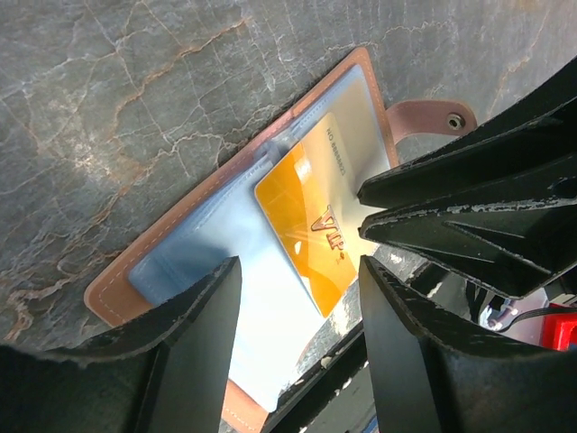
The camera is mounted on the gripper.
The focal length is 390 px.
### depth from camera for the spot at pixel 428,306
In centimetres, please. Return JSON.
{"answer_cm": 9.5}

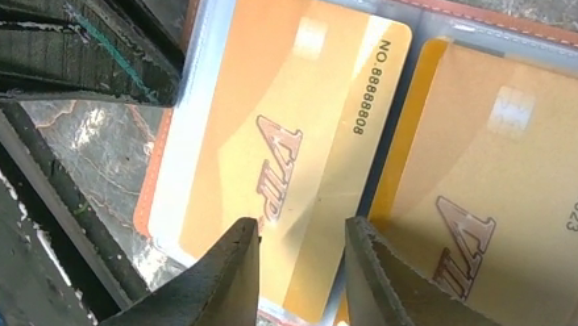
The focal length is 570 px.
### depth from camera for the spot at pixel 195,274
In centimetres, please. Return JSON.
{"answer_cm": 10.2}

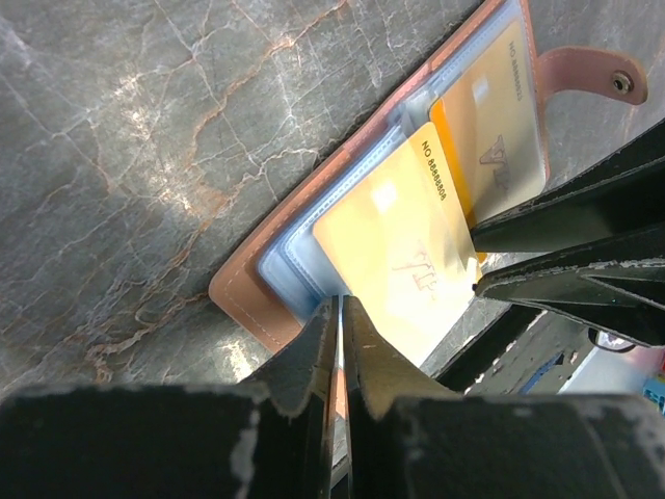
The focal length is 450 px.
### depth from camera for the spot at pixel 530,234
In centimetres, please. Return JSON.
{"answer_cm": 17.6}

